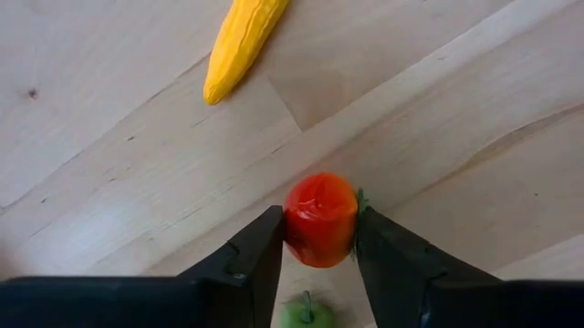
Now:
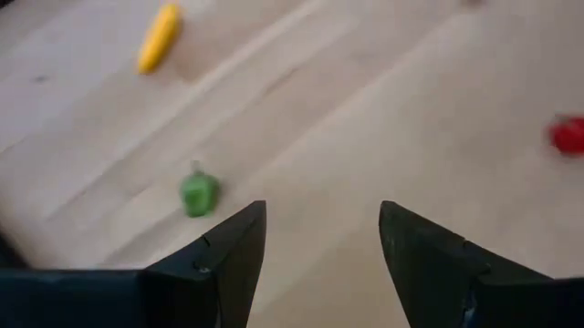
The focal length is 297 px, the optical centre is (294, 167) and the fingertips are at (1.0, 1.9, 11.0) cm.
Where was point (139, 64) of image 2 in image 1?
[208, 92]
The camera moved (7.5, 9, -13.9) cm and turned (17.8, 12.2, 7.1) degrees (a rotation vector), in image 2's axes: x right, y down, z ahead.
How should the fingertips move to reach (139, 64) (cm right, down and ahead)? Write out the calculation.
Match in image 1: (208, 92)
Lens distortion: small
Without the rotation = (208, 92) rotated by (-17.8, -12.2, -7.1) degrees = (133, 199)
Disparity in y = 199 - 64 = 135 px
Pixels from centre = 199 - 167 = 32 px
Depth = (focal length * move down - pixels from centre * move ahead) / disparity = (297 * 9 - 32 * (-13.9)) / 135 = (2673 - (-444.8)) / 135 = 3117.8 / 135 = 23.1 cm
Right of the camera: about -12.3 cm
Down from the camera: about -8.1 cm
Offset = (right, down, depth) - fingertips = (-12.3, -8.1, 23.1) - (1.0, 1.9, 11.0) = (-13.3, -10.0, 12.1) cm
Would the fingertips close on that exact spot? no
